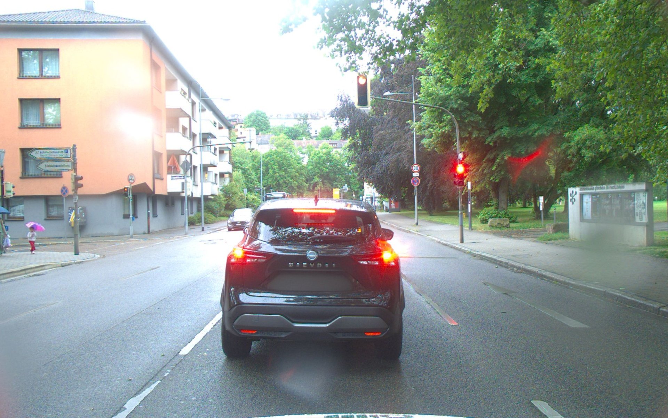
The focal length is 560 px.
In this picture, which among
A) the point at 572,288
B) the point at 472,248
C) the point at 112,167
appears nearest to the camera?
the point at 572,288

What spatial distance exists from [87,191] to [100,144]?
2790 mm

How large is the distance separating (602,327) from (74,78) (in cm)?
3307

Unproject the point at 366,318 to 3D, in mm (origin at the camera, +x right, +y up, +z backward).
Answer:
(243, -966, -5049)

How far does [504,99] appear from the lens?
32.3 metres

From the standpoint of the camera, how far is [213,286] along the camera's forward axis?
36.1 ft

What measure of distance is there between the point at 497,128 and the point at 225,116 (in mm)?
40992

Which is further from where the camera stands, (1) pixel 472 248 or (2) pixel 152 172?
(2) pixel 152 172

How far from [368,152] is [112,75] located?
29900 millimetres

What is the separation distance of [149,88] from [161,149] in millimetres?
4328

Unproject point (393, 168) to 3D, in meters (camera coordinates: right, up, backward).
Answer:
(4.92, 3.19, -51.26)

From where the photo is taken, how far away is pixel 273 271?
5234mm

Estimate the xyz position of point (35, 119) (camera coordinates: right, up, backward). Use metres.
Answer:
(-18.13, 4.88, -33.50)

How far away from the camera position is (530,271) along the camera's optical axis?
1404 cm

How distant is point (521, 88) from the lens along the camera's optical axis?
31.9m

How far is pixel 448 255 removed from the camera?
18.3m

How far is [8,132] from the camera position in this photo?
3277 centimetres

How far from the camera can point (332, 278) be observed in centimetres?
512

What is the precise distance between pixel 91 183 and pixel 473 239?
22444 mm

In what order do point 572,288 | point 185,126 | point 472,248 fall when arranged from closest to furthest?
point 572,288 → point 472,248 → point 185,126

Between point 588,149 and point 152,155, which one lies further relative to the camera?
point 152,155

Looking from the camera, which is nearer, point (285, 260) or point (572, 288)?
point (285, 260)

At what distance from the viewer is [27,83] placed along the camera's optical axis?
3285cm
